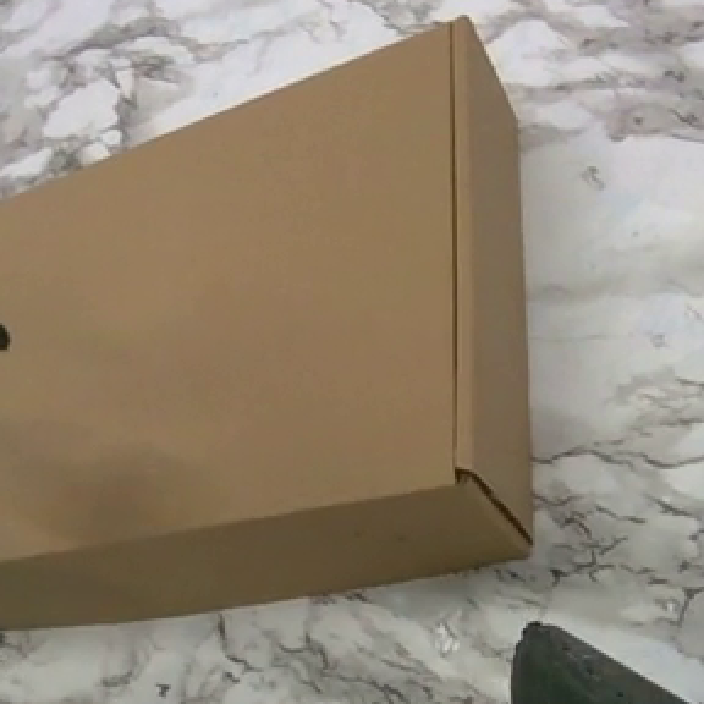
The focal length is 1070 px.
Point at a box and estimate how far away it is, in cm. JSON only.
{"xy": [238, 433], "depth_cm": 35.4}
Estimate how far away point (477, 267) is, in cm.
33.5
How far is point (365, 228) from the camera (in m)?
0.359
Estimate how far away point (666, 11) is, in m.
0.405
